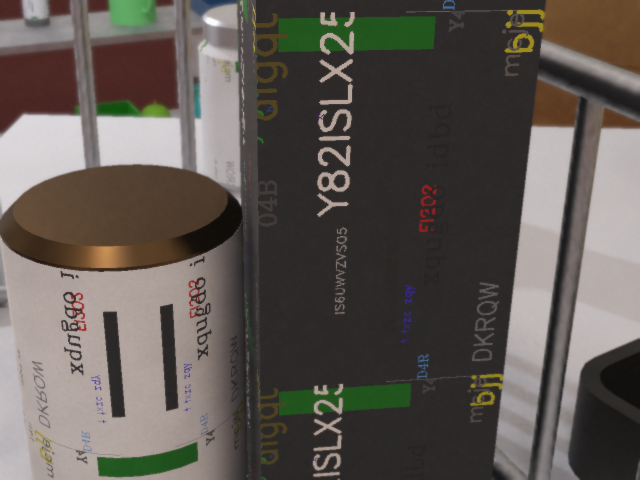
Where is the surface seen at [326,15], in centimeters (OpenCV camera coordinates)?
(0.1, -5.1, 22.3)

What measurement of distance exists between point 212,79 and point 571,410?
0.292 m

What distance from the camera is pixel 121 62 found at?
130.68 inches

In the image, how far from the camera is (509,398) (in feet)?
1.312

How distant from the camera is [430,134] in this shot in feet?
0.782

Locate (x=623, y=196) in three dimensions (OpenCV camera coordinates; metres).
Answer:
(0.187, -0.027, 0.600)

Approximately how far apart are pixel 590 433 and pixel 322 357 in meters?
0.130

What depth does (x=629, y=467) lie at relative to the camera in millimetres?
331

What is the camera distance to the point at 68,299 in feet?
0.804

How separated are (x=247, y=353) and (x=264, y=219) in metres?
0.087

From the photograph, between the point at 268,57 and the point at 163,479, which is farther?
the point at 163,479

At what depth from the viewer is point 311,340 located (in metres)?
0.259

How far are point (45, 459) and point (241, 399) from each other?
0.058 m

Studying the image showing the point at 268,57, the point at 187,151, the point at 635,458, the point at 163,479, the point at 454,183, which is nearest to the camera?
the point at 268,57

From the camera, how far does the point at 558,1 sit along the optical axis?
162.4cm

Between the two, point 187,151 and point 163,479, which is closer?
point 163,479

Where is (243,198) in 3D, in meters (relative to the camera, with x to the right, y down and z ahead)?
(-0.024, -0.013, 0.301)

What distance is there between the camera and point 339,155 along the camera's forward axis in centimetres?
23.7

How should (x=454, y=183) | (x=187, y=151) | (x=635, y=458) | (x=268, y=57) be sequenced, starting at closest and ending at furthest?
(x=268, y=57) → (x=454, y=183) → (x=635, y=458) → (x=187, y=151)

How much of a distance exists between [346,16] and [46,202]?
0.330ft

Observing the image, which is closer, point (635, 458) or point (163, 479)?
point (163, 479)

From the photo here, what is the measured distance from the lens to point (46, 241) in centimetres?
24.5

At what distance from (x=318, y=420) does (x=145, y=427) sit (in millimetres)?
47
